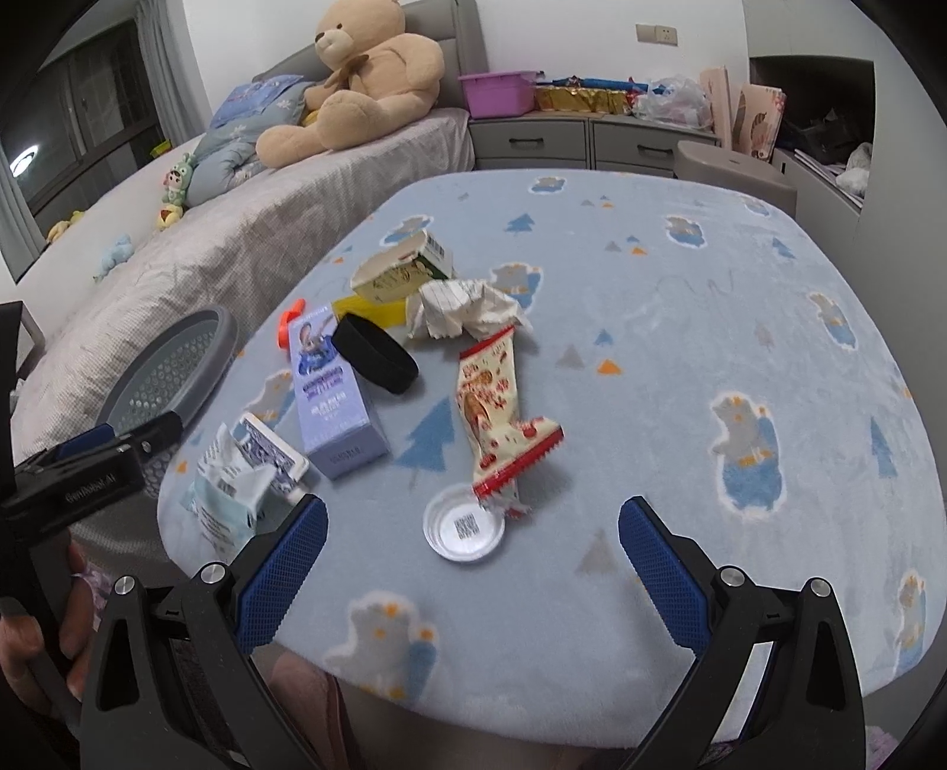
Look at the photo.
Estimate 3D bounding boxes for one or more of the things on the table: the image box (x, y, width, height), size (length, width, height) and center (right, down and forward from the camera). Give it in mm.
1. red cream snack packet: [456, 326, 107, 173]; [117, 43, 45]; [14, 9, 199] mm

